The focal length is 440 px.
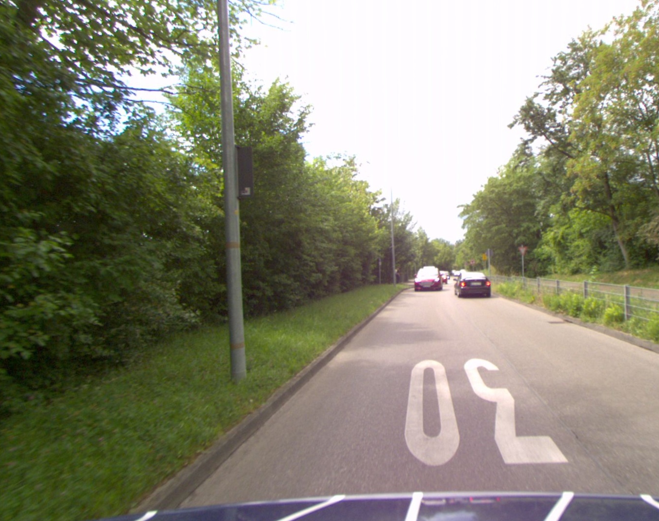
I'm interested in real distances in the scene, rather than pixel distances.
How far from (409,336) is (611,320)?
464 cm

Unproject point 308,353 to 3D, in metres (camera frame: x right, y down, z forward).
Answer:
(-0.27, 1.63, 7.92)

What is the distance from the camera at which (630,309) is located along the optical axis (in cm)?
884

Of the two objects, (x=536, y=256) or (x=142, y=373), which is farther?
(x=536, y=256)

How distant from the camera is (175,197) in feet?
22.5

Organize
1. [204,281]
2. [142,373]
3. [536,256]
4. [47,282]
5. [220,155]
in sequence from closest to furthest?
[47,282], [220,155], [142,373], [204,281], [536,256]

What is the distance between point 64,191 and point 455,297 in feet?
72.3

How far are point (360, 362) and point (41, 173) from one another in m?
5.31

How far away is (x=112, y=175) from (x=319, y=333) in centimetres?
493

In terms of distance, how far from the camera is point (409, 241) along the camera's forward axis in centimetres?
4482

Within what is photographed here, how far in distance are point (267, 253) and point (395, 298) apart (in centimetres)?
1166

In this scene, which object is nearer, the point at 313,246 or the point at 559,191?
the point at 313,246

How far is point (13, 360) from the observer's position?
425cm

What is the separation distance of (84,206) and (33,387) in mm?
2045

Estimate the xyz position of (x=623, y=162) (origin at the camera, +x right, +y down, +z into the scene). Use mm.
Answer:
(16131, -5414, 21775)

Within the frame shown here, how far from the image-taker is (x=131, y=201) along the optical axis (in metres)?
5.56

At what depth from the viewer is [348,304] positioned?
52.8ft

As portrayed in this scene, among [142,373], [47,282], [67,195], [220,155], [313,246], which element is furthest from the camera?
[313,246]

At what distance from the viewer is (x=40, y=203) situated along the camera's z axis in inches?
198

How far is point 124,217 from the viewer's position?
232 inches

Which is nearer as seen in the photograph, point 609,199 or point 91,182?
point 91,182

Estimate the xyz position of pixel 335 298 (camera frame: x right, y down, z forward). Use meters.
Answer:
(0.48, 1.73, 20.54)

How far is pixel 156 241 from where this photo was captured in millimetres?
9324
